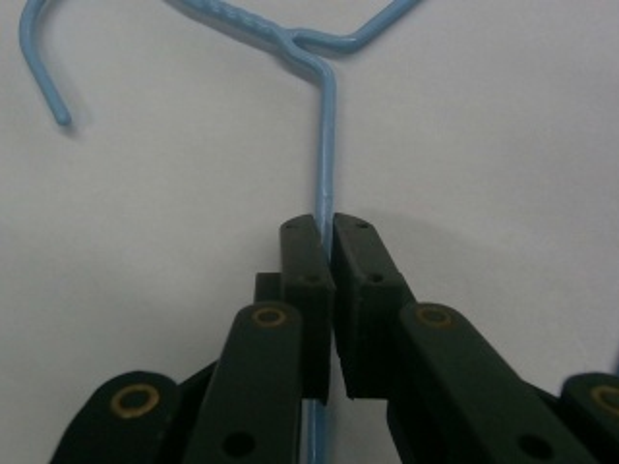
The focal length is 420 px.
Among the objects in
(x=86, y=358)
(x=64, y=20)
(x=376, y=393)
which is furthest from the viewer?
(x=64, y=20)

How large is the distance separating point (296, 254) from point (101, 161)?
3.02 inches

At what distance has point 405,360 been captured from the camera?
69 mm

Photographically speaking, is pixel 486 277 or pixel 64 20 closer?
pixel 486 277

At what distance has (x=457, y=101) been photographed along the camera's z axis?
124mm

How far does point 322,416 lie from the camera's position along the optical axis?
0.345 ft

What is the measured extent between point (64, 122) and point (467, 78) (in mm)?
121

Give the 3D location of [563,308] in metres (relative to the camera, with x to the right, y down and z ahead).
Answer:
(0.065, 0.019, 0.111)

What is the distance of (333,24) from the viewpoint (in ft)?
0.43

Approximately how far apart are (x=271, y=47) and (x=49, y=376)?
11.5 centimetres

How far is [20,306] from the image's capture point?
11.4cm

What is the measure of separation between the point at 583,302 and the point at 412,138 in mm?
61

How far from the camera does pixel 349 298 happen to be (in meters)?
0.08

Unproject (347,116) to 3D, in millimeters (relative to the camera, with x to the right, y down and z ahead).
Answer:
(11, -34, 123)

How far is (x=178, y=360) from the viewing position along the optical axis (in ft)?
0.36

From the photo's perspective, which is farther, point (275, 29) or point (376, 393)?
point (275, 29)

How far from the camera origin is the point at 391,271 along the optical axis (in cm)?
7.6
